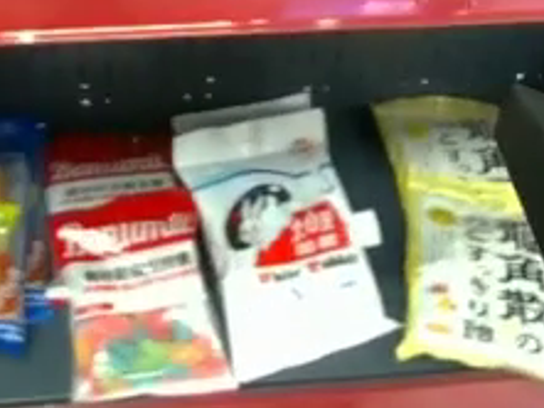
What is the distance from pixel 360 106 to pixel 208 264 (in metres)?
0.257

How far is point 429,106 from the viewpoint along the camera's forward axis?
82.8 centimetres

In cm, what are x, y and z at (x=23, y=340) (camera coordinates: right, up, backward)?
(-19.1, -10.6, -60.2)

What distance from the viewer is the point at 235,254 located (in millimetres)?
658

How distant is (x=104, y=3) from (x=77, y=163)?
44.7cm

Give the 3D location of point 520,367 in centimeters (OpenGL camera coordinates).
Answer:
(18.1, -12.2, -65.7)

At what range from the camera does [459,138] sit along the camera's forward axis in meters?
0.802

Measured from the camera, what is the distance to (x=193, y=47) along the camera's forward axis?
0.730 metres

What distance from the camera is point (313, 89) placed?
2.620ft

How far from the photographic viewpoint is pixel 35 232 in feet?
2.181

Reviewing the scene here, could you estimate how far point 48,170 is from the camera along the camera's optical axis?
28.45 inches

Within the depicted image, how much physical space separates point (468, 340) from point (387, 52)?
10.93 inches

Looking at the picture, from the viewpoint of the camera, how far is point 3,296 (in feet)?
2.001

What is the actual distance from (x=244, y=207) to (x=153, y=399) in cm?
17.1

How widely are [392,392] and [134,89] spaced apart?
13.58 inches

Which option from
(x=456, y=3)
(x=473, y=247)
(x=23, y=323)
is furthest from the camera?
(x=473, y=247)

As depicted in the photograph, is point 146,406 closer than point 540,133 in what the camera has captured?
No

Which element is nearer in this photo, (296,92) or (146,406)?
(146,406)

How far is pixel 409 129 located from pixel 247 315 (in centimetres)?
27.2

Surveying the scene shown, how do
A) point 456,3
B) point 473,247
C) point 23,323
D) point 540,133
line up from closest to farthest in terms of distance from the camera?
point 540,133
point 456,3
point 23,323
point 473,247

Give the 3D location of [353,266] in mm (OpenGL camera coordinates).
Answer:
(61, -50, -676)

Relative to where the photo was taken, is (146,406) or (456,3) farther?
(146,406)

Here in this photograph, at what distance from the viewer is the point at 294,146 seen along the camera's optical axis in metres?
0.725
